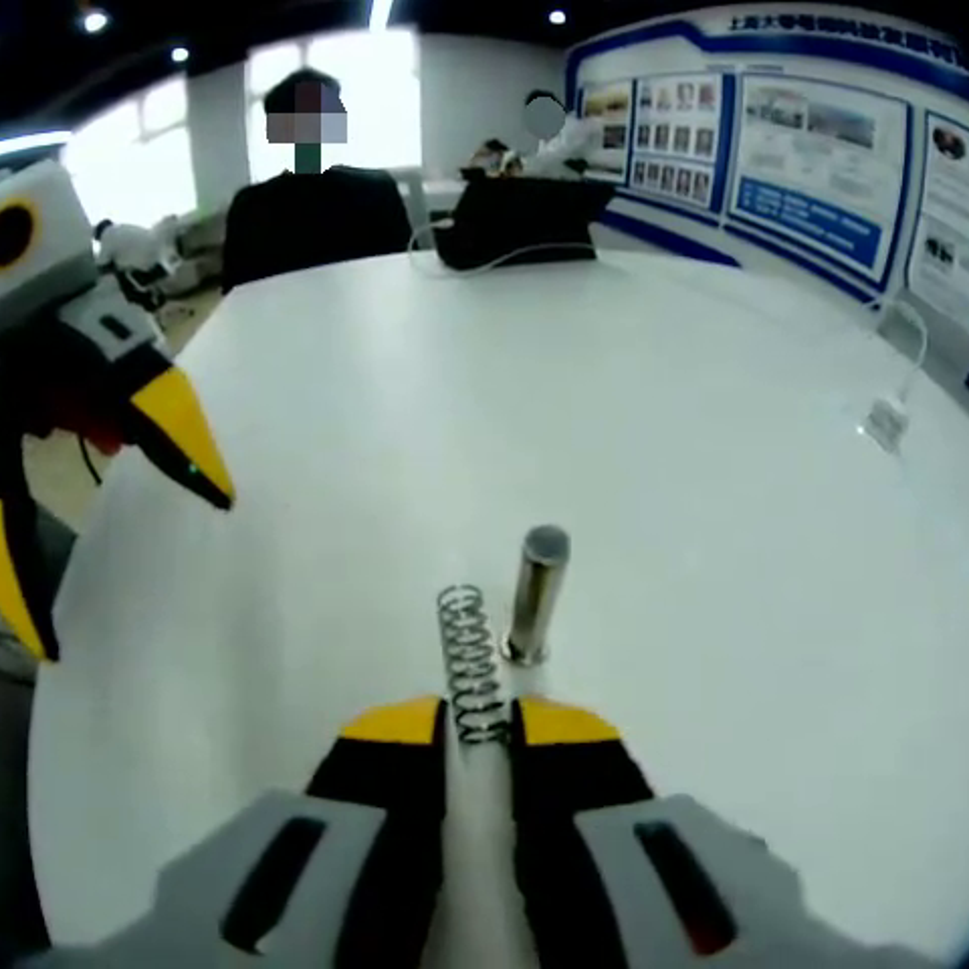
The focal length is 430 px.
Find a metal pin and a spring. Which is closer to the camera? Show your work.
Metal pin: pixel (544, 560), depth ≈ 9.4 cm
Spring: pixel (463, 616), depth ≈ 14.6 cm
Comparison: 9.4 < 14.6
Closer to the camera: metal pin
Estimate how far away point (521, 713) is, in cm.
10.1
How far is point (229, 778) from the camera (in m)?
0.098
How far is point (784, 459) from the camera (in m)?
0.215
